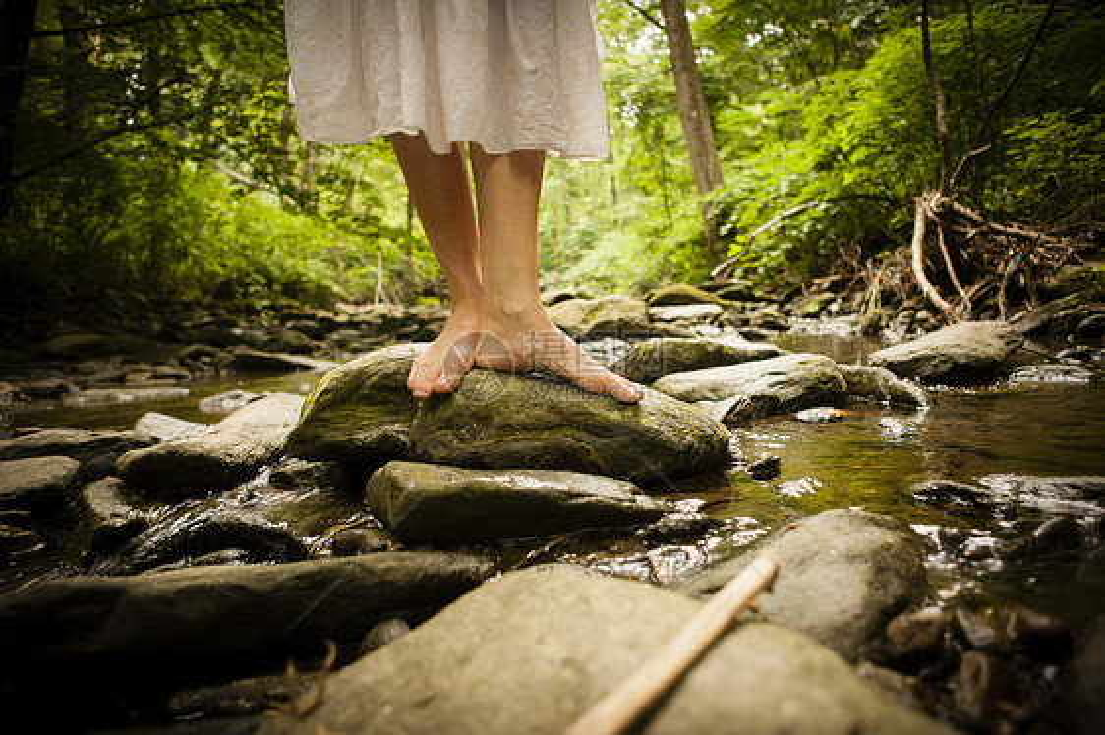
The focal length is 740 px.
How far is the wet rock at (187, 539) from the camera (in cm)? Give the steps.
Opposite edges: (92, 567), (309, 549)
Real span ≈ 26.5 cm
Span in the image = √((309 - 92)² + (567 - 549)²) = 218 px
Distance = focal length · real span / span in the image = 740 · 26.5 / 218 = 90.0 cm
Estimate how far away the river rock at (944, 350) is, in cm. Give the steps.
Opposite edges: (869, 355), (1021, 348)
Real span ≈ 29.9 cm
Span in the image = √((1021 - 869)² + (355 - 348)²) = 152 px
Distance = focal length · real span / span in the image = 740 · 29.9 / 152 = 145.6 cm
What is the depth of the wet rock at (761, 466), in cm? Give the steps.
Opposite edges: (746, 467), (781, 467)
Real span ≈ 4.8 cm
Span in the image = 781 - 746 = 35 px
Distance = focal length · real span / span in the image = 740 · 4.8 / 35 = 101.5 cm
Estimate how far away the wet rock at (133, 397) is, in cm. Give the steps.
Opposite edges: (61, 399), (190, 391)
Real span ≈ 35.4 cm
Span in the image = √((190 - 61)² + (399 - 391)²) = 129 px
Distance = focal length · real span / span in the image = 740 · 35.4 / 129 = 203.1 cm
